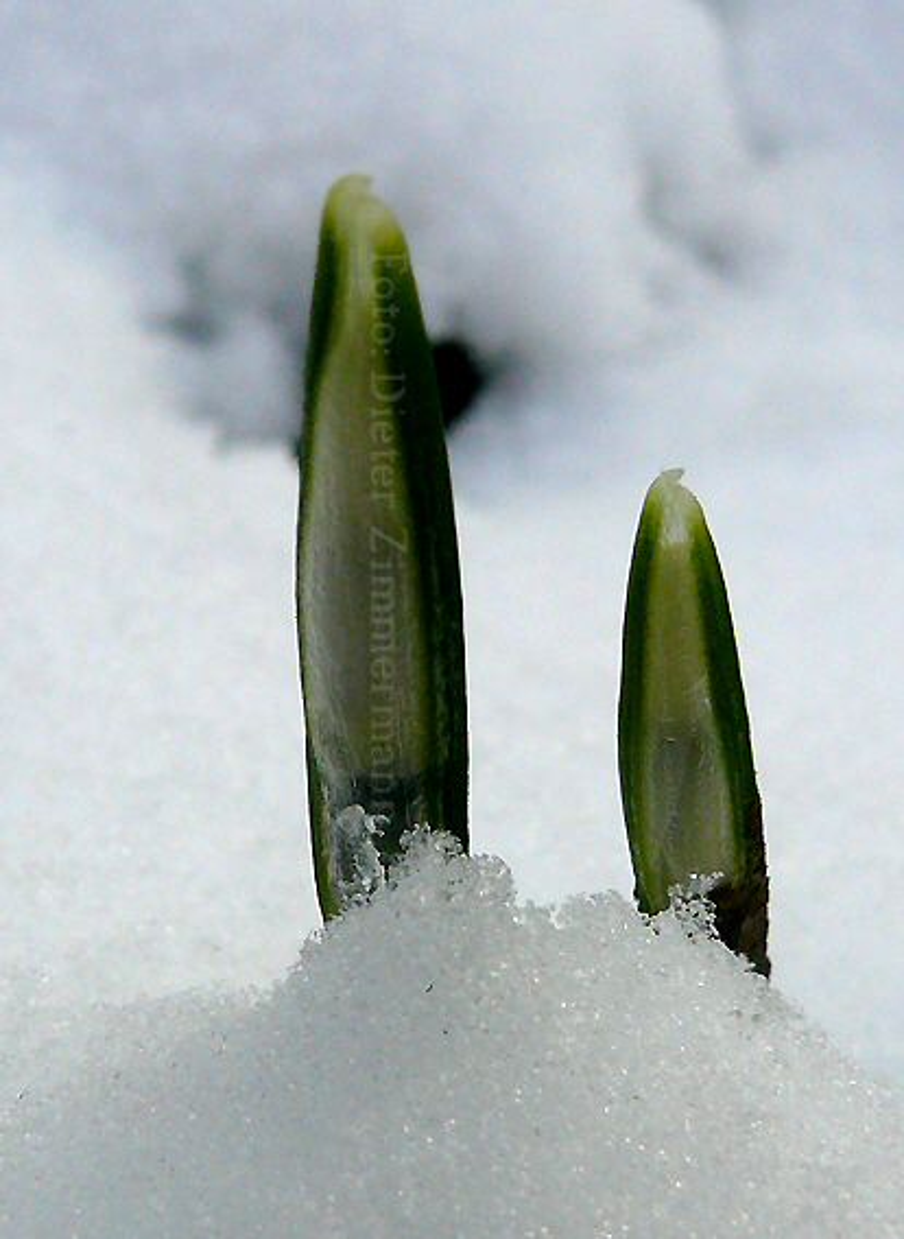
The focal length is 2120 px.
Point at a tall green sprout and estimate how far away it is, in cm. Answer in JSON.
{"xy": [376, 562], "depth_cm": 12.0}
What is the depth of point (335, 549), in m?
0.120
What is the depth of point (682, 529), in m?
0.127
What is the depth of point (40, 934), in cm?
15.4
